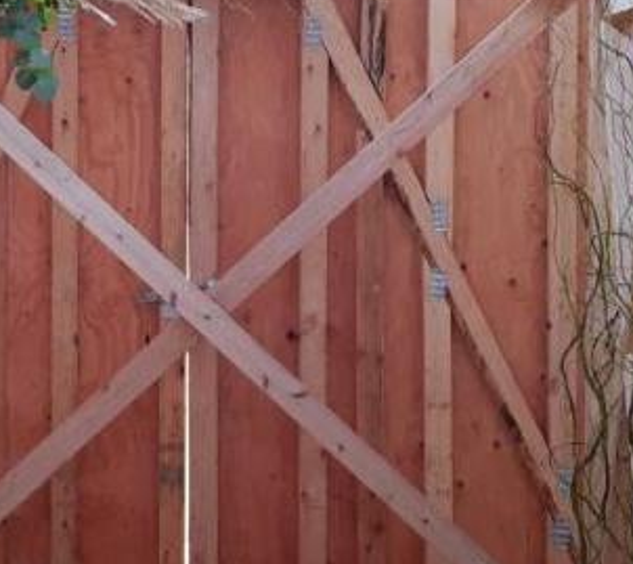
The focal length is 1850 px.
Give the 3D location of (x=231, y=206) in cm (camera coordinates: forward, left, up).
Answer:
(609, 28, 25)

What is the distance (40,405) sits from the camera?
609 cm

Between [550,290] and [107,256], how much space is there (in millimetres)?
1456

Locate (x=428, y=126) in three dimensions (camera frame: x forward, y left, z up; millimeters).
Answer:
(5215, -313, 434)

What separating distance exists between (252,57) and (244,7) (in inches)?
6.5

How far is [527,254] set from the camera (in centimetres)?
616

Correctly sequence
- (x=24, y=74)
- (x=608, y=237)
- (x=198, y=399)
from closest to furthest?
(x=24, y=74) < (x=608, y=237) < (x=198, y=399)

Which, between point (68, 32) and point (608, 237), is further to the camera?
point (68, 32)

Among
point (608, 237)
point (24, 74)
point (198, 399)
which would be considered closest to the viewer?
point (24, 74)

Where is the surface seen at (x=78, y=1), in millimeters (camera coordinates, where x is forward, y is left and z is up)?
(4429, 570, 673)

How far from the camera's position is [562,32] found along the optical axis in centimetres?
611

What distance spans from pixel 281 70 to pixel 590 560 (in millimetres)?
1916

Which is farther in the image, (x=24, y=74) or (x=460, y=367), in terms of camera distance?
(x=460, y=367)

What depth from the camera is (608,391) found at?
5.31 m

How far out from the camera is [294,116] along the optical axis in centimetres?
612

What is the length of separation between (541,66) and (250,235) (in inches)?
43.5

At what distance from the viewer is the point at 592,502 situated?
5247 mm

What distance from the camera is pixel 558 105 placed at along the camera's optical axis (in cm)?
610

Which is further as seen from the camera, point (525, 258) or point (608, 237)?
point (525, 258)

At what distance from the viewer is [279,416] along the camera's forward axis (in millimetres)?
6130

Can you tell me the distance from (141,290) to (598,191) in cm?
155

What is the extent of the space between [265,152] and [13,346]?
1.05 m

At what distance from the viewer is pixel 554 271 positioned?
6126mm
